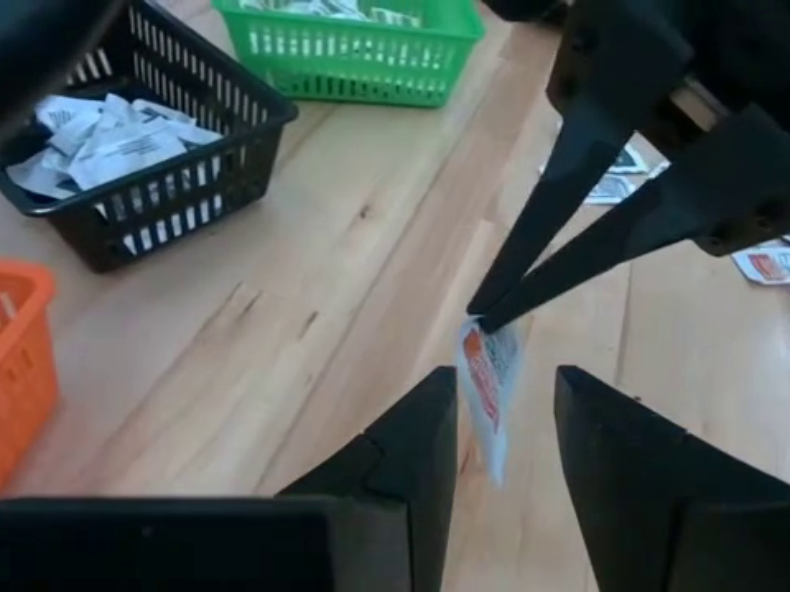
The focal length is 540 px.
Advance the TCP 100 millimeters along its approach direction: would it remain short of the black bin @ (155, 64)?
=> Yes.
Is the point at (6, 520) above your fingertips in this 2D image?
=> No.
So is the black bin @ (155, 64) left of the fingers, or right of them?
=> Left.
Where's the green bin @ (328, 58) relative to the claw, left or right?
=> Left.
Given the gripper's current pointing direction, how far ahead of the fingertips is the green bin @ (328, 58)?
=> About 24.9 centimeters.
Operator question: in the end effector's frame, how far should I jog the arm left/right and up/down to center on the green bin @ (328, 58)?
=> Left 9.0 centimeters, up 8.3 centimeters.
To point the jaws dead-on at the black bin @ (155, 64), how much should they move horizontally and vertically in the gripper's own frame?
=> Left 17.9 centimeters, up 7.8 centimeters.
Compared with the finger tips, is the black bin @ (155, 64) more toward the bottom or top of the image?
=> Top.
